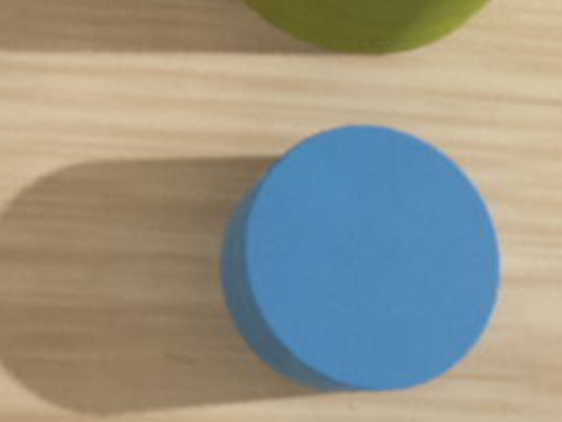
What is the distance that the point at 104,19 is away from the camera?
22.0 centimetres

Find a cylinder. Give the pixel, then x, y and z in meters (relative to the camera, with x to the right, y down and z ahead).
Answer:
[360, 261], at (0.016, 0.010, 0.197)

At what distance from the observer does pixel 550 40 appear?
0.248 metres

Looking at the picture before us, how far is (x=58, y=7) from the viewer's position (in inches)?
8.59

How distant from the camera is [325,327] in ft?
0.633

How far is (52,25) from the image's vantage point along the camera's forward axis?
217 mm
